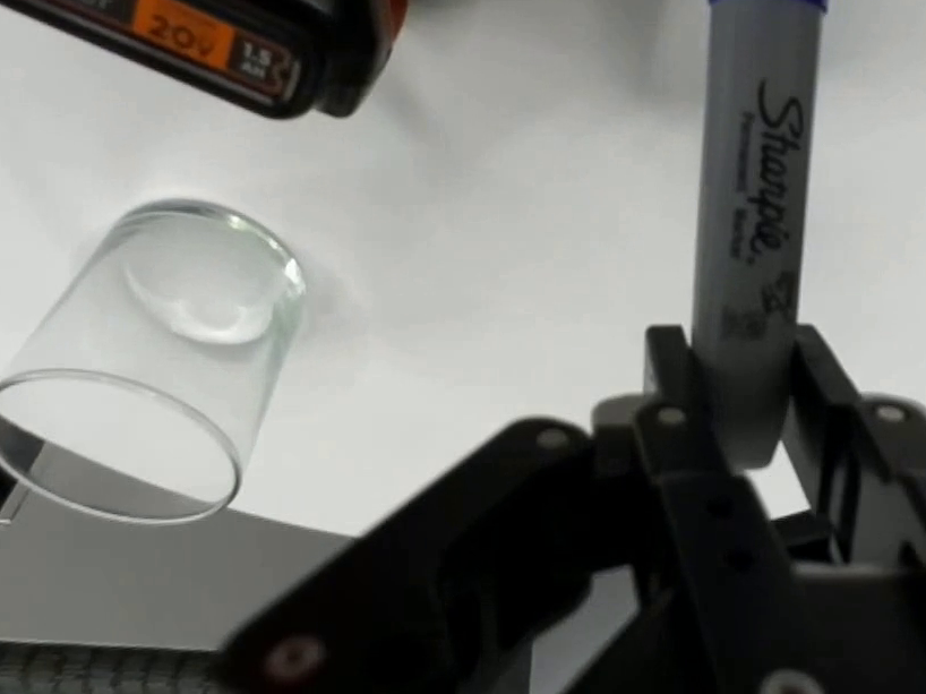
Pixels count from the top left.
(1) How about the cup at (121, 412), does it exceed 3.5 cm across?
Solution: Yes
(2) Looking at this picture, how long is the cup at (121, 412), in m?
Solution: 0.116 m
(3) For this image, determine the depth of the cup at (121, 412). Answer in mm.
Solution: 274 mm
